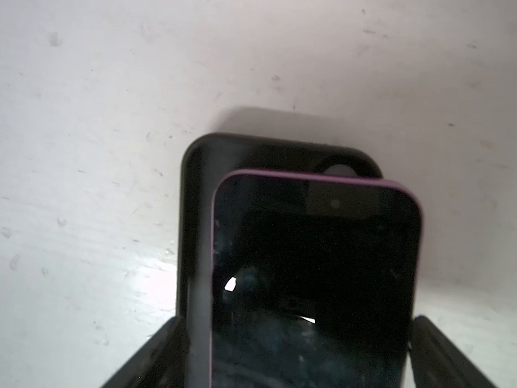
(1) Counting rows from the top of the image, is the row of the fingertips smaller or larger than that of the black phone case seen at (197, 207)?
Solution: Larger.
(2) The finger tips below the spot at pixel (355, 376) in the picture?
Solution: No.
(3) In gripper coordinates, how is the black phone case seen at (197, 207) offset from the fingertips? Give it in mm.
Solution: Left by 37 millimeters, up by 28 millimeters and forward by 28 millimeters.
